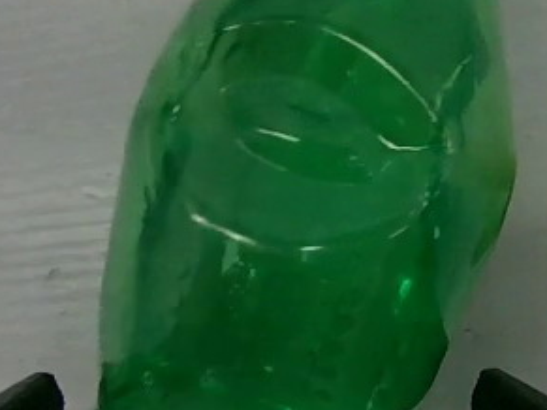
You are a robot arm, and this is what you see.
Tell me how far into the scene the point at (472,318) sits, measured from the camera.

~16.1 cm

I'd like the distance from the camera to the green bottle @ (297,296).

~10.5 cm

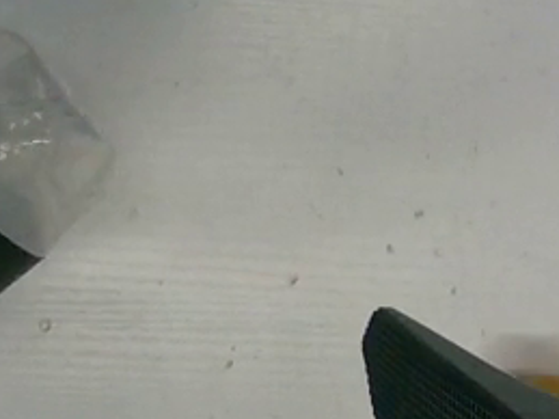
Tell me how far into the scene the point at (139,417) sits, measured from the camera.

~28.6 cm

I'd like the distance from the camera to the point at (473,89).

~30.9 cm

